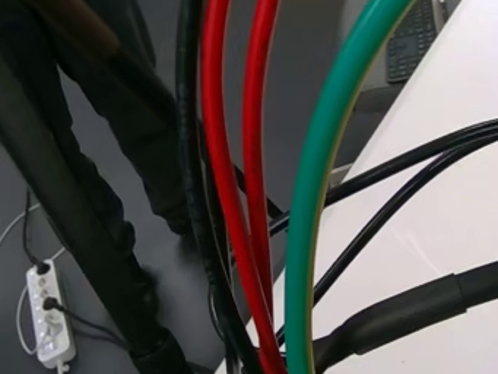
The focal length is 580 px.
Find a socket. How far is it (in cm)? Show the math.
Position in the image: (54, 335)
Edge pixels: (32, 318), (62, 312)
Size in pixels = √((62 − 32)² + (318 − 312)²) = 31 px
Physical size ≈ 6.1 cm
Distance = focal length × physical size ÷ size in pixels = 580 × 6.1 ÷ 31 = 114.1 cm
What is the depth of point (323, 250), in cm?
48.1
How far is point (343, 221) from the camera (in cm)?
50.2
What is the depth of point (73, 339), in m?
1.120
